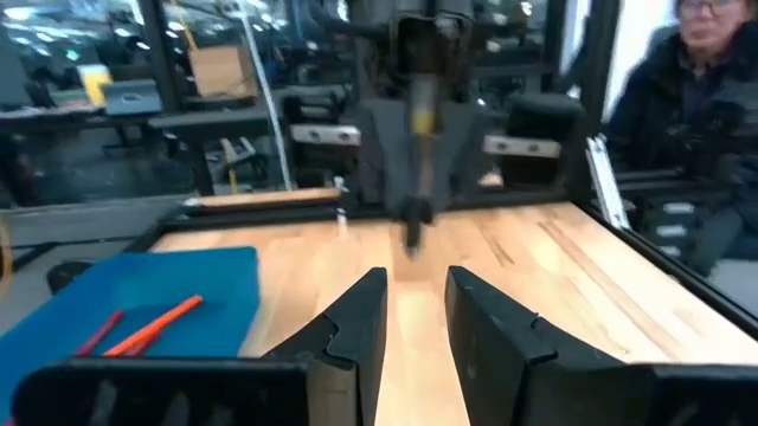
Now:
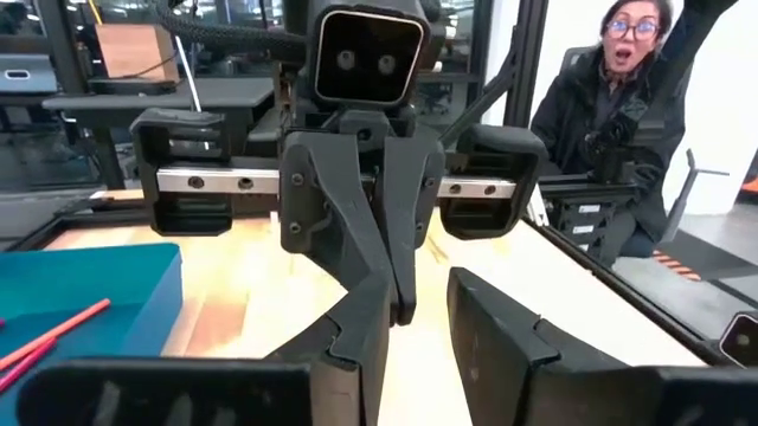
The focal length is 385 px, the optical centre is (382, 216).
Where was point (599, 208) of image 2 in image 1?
[692, 207]
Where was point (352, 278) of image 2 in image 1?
moved
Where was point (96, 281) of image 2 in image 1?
[190, 279]
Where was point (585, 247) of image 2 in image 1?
[673, 251]
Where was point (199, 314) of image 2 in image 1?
[275, 310]
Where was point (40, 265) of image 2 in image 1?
[145, 265]
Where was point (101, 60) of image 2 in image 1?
[193, 80]
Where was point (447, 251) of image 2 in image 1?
[513, 257]
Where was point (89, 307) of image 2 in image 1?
[183, 302]
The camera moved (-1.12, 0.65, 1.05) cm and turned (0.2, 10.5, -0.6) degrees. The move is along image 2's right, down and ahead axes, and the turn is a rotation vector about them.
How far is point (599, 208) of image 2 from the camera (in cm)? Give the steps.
In image 1: (692, 207)
Lens distortion: small
With the camera's turn undone = (692, 207) rotated by (-0.2, -10.5, 0.6) degrees = (590, 212)
Disparity in x = 590 − 599 = -9 px, too small to triangulate
Depth by eye ≈ 74.4 cm
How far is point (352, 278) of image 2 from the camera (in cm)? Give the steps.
In image 1: it moved, so can't triangulate
Depth by eye ≈ 13.7 cm
